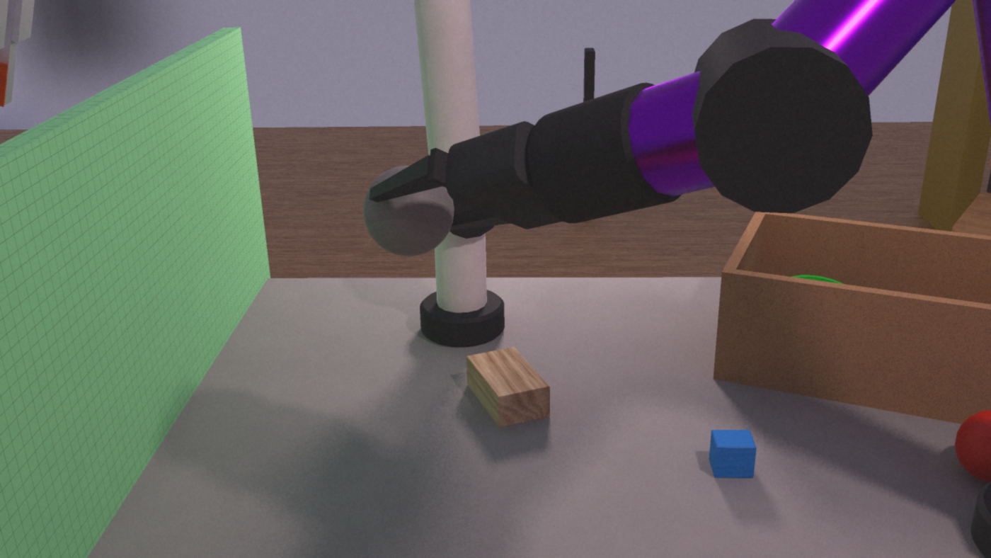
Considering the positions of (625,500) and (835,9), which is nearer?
(835,9)

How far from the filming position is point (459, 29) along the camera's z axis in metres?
0.953

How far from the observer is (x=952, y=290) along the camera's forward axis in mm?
1050

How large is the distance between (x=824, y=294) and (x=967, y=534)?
9.84 inches

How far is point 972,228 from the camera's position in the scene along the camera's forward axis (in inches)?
102.37

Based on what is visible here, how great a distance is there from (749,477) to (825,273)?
14.02 inches

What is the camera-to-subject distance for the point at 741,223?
400.1cm

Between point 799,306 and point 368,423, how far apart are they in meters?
0.430

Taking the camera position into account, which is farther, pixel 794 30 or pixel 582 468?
pixel 582 468

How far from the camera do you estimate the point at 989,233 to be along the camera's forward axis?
256.4 cm

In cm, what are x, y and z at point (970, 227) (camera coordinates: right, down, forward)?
(128.4, -13.9, 260.5)

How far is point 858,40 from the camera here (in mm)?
491

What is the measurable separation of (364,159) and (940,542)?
174.31 inches

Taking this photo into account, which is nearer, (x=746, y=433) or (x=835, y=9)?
(x=835, y=9)

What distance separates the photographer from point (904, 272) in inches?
41.87

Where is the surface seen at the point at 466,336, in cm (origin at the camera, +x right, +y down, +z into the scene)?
(-3.2, 6.3, 106.2)

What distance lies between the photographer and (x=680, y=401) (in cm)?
95.6

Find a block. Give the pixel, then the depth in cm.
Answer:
[508, 386], 92.0 cm
